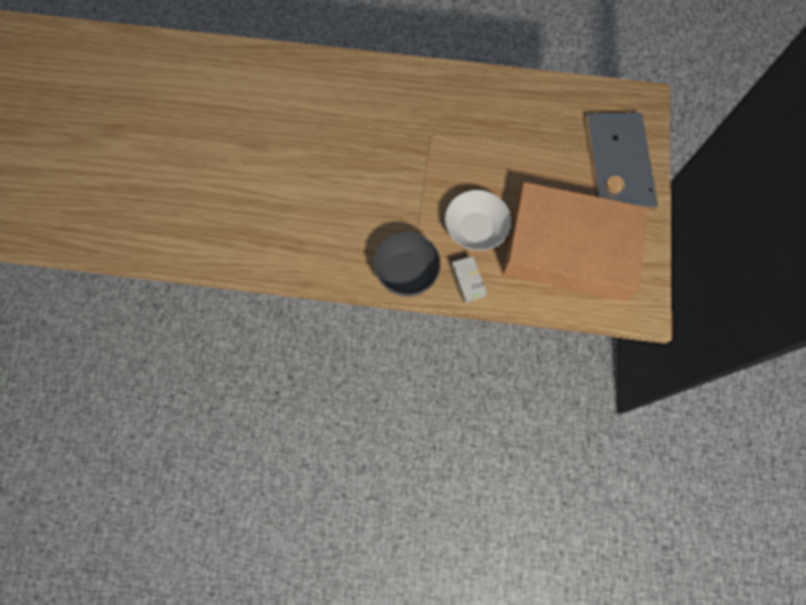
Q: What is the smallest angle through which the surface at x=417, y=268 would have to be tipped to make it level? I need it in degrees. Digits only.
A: 1
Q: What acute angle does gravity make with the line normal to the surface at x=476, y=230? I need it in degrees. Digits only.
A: 0
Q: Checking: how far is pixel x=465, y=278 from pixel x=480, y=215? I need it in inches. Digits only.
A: 5.3
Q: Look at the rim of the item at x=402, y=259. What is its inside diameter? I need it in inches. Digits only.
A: 4.3
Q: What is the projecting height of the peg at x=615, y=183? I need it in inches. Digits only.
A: 0.4
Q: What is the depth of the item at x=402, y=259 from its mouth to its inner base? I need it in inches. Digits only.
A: 1.6
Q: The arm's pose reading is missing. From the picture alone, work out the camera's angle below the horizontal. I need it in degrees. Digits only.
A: 73
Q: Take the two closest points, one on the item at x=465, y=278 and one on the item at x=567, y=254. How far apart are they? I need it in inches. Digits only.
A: 1.8
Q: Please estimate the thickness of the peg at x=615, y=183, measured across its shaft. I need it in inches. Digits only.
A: 1.2
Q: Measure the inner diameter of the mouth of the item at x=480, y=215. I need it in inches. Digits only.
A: 4.4
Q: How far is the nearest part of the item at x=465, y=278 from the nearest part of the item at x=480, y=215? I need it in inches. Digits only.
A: 0.4
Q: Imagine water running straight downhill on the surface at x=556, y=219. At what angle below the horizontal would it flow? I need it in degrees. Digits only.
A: 0
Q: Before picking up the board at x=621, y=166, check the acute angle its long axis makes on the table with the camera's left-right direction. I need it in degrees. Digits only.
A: 88
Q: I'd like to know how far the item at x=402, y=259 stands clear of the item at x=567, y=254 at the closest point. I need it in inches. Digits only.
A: 4.4
